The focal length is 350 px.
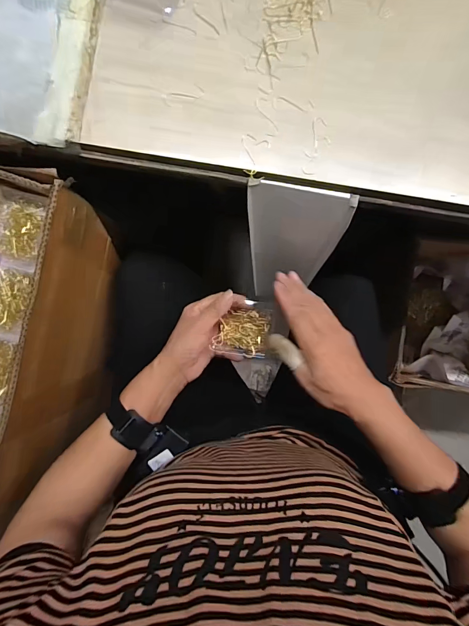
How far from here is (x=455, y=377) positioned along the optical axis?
33.11 inches

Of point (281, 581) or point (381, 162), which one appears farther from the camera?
point (381, 162)

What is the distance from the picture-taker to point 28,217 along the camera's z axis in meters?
0.412

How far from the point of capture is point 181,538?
0.856 ft

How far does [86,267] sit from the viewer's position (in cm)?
47.5

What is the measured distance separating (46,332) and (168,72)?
31.4 centimetres

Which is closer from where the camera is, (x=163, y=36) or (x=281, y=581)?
(x=281, y=581)

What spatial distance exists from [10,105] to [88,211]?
130 mm

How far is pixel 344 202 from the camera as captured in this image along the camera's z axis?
1.227 ft

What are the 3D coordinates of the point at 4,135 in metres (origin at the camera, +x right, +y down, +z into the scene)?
(-0.240, -0.185, 0.363)

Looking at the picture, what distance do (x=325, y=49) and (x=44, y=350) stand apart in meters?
0.452

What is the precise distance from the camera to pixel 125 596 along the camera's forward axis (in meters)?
0.232

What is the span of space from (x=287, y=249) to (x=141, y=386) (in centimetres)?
23.7

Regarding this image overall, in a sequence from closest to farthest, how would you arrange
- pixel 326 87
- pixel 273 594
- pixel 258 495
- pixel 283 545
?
pixel 273 594 < pixel 283 545 < pixel 258 495 < pixel 326 87

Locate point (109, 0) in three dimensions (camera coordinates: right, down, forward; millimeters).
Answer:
(-131, -329, 367)

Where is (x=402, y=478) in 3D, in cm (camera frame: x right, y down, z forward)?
(17.1, 16.9, 35.6)

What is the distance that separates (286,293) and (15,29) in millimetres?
395

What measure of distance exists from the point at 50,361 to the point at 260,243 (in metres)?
0.298

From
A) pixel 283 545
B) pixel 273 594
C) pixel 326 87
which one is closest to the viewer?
pixel 273 594

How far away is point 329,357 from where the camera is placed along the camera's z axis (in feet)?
1.190

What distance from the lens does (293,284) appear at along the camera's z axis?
40.0cm

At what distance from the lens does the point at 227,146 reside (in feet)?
1.198

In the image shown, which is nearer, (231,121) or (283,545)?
(283,545)
